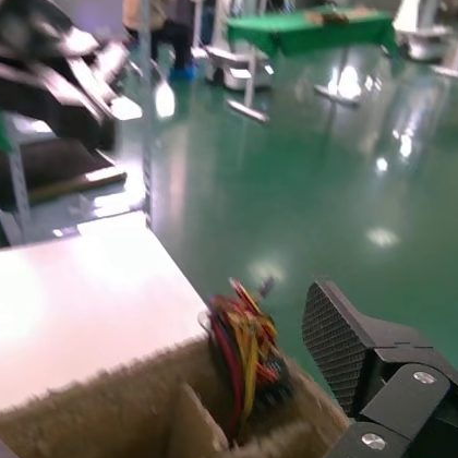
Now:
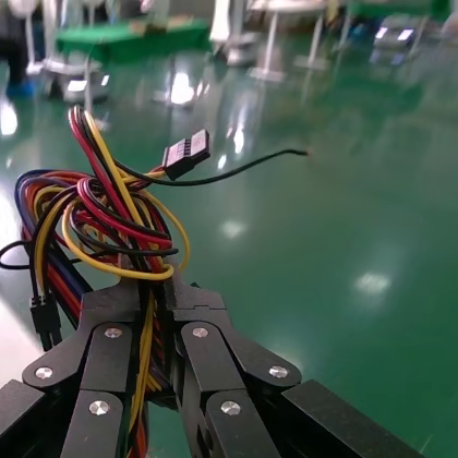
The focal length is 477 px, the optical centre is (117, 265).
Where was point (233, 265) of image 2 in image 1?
[381, 271]
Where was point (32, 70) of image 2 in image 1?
[196, 55]
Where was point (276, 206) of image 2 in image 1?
[440, 218]
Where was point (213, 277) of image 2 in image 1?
[357, 279]
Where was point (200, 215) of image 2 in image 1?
[352, 216]
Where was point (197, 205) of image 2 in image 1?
[351, 206]
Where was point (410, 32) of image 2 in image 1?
out of view
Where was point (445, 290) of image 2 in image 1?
out of view
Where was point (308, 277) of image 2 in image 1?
out of view
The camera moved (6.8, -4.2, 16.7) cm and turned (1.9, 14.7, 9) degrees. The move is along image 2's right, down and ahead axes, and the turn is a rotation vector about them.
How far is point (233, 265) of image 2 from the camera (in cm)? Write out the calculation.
Match in image 1: (381, 271)
Lens distortion: small
Without the rotation = (381, 271) rotated by (-1.9, -14.7, -9) degrees = (238, 257)
Disparity in y = 257 - 265 = -8 px, too small to triangulate
Depth ≈ 218.2 cm
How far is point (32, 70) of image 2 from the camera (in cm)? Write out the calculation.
Match in image 1: (196, 55)
Lens distortion: small
Without the rotation = (196, 55) rotated by (-1.9, -14.7, -9) degrees = (41, 74)
Disparity in x = 41 - 32 = 9 px, too small to triangulate
Depth ≈ 505.8 cm
